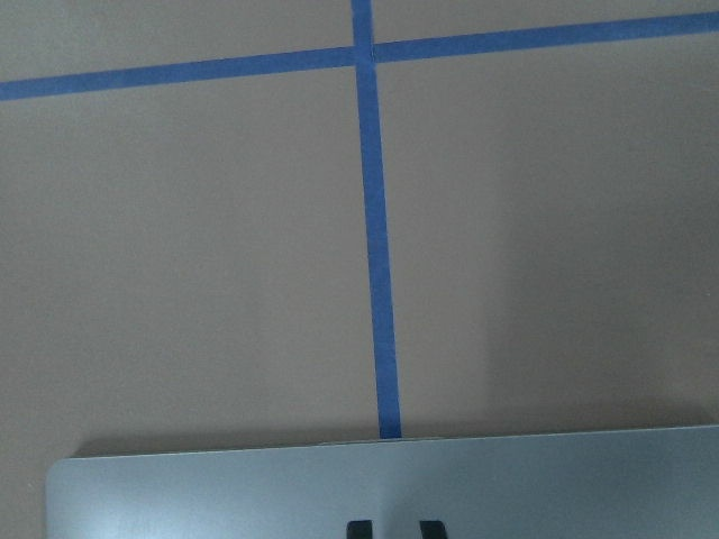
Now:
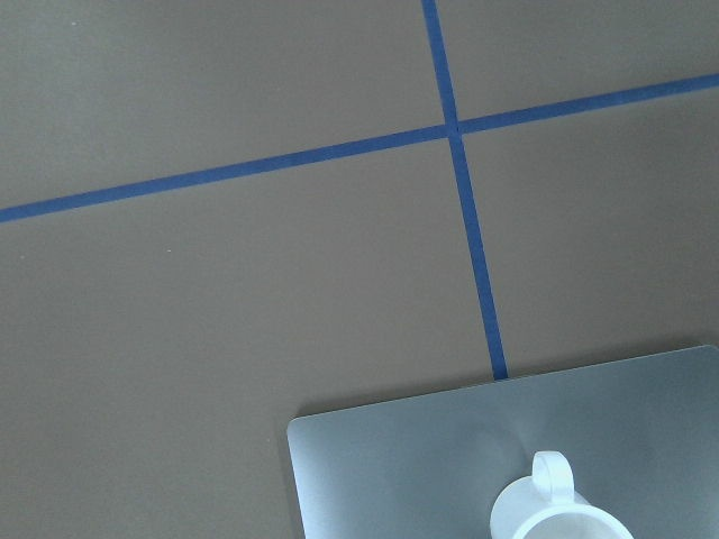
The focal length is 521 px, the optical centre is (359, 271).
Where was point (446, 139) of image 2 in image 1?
[352, 68]
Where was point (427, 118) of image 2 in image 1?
[329, 36]
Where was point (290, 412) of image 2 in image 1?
[66, 452]
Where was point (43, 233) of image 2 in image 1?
out of view
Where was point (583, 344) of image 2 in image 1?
[525, 399]
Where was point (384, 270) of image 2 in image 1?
[237, 249]
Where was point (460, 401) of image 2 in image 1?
[317, 465]
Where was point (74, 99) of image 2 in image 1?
out of view
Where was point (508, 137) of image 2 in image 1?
[444, 73]
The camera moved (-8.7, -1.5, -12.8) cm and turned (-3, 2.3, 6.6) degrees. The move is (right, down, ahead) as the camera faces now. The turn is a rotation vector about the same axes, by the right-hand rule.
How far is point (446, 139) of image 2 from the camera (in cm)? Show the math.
In image 1: (352, 68)
Lens distortion: small
Without the rotation = (352, 68) rotated by (3, -2.3, -6.6) degrees = (305, 39)
Shift in x = 305 - 446 = -141 px
Pixels from centre = 305 - 359 = -54 px
Depth = (focal length * move right - pixels from centre * move ahead) / shift = (521 * (-8.7) - (-54) * (-12.8)) / (-141) = (-4532.7 - 691.2) / (-141) = -5223.9 / (-141) = 37.0 cm
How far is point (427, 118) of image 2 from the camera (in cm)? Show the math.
In image 1: (329, 36)
Lens distortion: small
Without the rotation = (329, 36) rotated by (3, -2.3, -6.6) degrees = (278, 8)
Shift in x = 278 - 427 = -149 px
Pixels from centre = 278 - 359 = -81 px
Depth = (focal length * move right - pixels from centre * move ahead) / shift = (521 * (-8.7) - (-81) * (-12.8)) / (-149) = (-4532.7 - 1036.8) / (-149) = -5569.5 / (-149) = 37.4 cm
